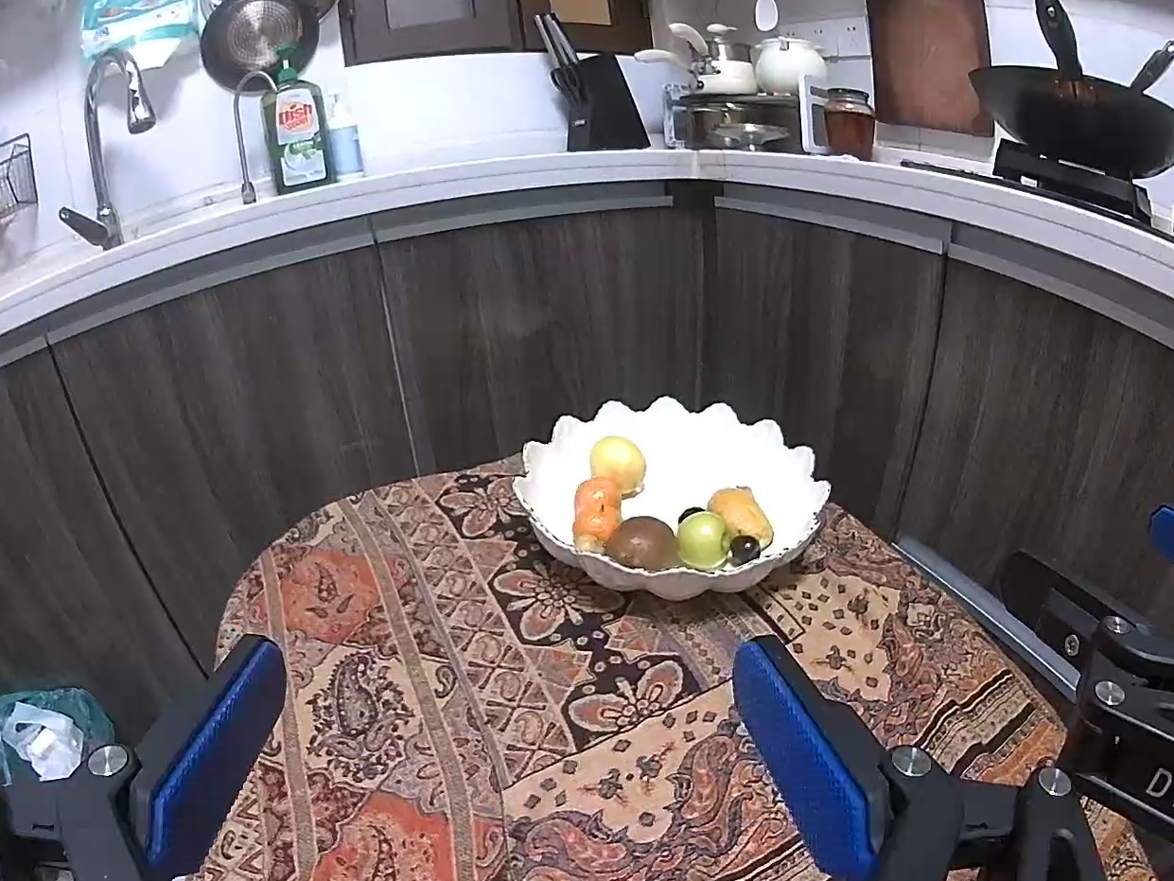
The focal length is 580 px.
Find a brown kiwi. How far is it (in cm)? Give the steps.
Location: (641, 543)
Edges: (610, 536), (677, 549)
Size in pixels = sqrt((677 - 610)**2 + (549 - 536)**2) = 68 px
True size ~ 5.7 cm
Distance = focal length * true size / size in pixels = 580 * 5.7 / 68 = 48.6 cm
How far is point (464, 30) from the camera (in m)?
0.971
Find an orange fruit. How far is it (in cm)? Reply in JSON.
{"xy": [597, 496], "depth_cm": 54.1}
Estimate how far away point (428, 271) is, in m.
0.635
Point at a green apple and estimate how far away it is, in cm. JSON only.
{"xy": [703, 538], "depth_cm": 46.2}
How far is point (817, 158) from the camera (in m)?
0.480
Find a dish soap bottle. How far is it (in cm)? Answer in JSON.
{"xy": [301, 129], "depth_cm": 85.4}
